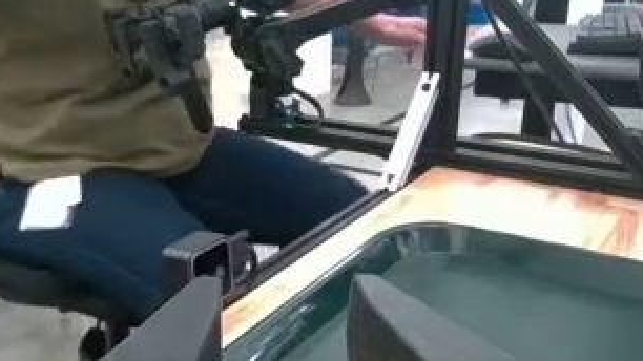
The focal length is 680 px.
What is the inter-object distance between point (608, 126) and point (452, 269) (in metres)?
0.337

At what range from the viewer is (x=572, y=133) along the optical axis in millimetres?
926

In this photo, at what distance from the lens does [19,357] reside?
5.213 feet

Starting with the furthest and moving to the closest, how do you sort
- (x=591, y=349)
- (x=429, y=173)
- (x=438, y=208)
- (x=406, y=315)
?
(x=429, y=173) > (x=438, y=208) > (x=591, y=349) > (x=406, y=315)

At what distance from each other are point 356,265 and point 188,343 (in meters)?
0.464

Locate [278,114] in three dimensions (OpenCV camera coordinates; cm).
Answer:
(-6.7, -9.8, 102.3)

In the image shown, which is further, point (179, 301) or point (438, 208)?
point (438, 208)

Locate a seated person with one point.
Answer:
(66,43)

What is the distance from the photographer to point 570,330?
490mm

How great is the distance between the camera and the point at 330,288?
50.5cm

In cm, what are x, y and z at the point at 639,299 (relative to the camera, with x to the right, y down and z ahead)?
(22.8, 8.7, 53.1)

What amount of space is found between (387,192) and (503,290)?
0.264 meters

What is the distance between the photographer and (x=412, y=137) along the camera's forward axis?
2.713 ft

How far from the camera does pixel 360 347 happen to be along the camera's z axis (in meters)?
0.097

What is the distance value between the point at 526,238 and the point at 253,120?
552 millimetres

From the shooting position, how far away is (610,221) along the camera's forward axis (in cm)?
72.0

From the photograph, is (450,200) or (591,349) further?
(450,200)

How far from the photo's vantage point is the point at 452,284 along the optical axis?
1.795 feet
